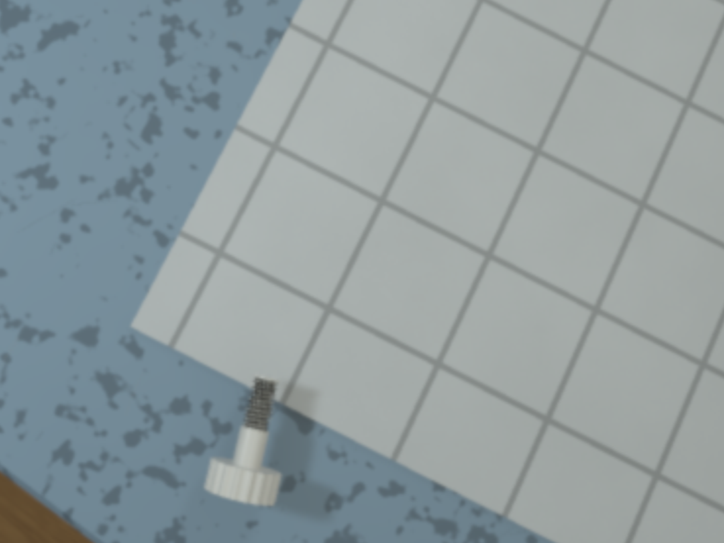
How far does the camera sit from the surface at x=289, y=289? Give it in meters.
That's 0.268 m.
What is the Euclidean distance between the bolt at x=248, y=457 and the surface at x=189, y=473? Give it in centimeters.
approx 2.2 cm
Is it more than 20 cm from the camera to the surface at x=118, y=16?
yes
